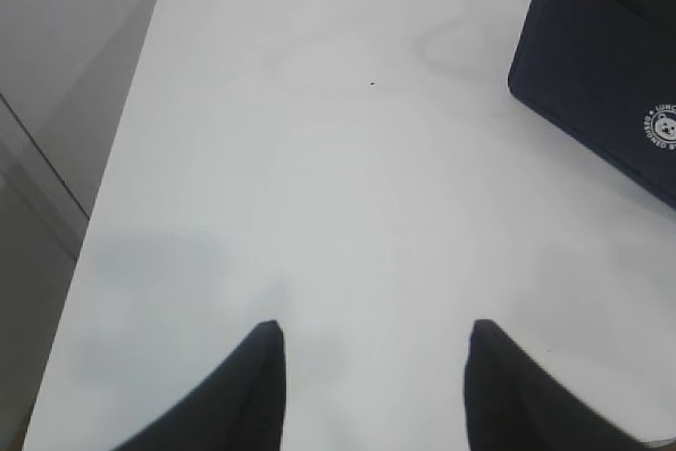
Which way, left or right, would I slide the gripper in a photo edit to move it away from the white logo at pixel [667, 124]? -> Left.
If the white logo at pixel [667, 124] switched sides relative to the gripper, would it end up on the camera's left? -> Yes.
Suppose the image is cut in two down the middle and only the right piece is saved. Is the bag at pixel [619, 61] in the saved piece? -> Yes.
